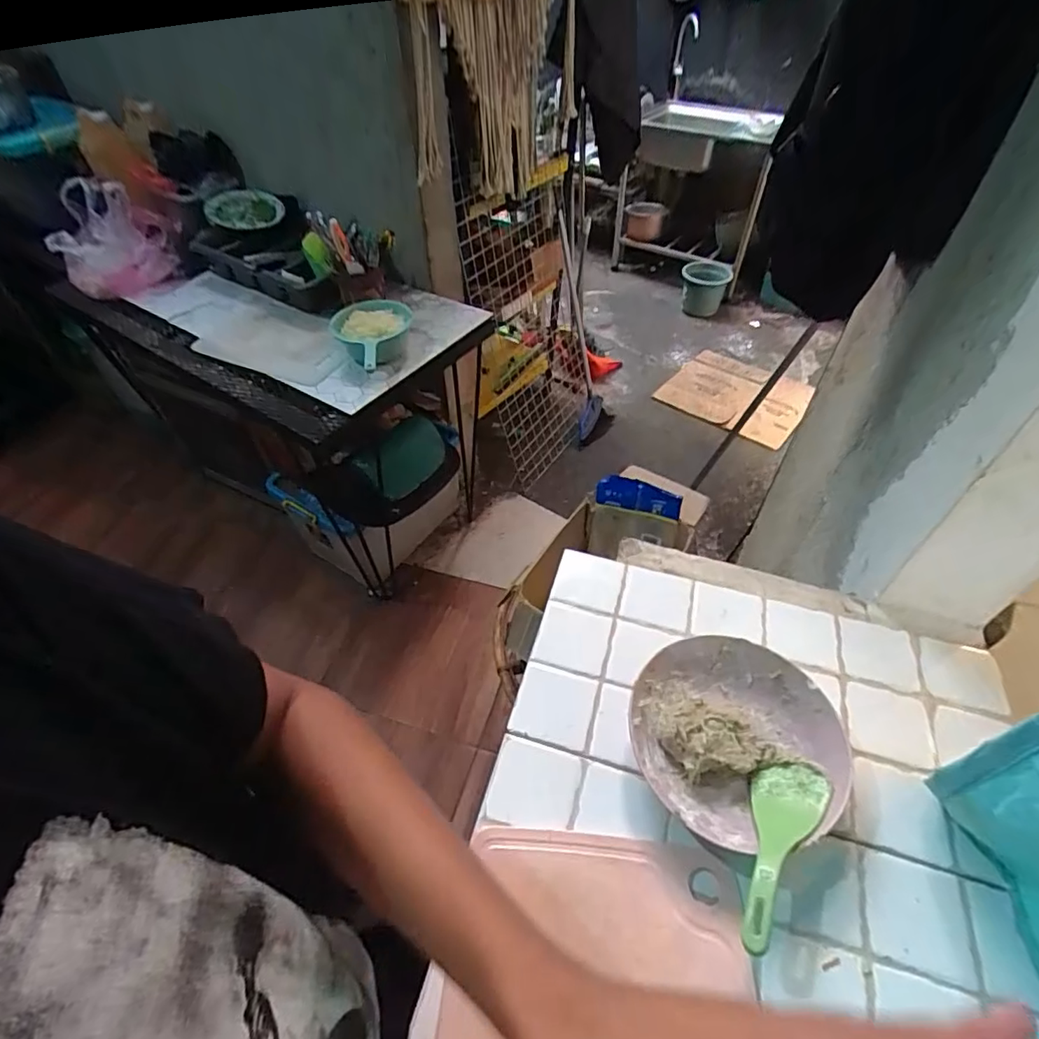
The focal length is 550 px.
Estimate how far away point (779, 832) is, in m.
0.444
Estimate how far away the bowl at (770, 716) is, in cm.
53.4
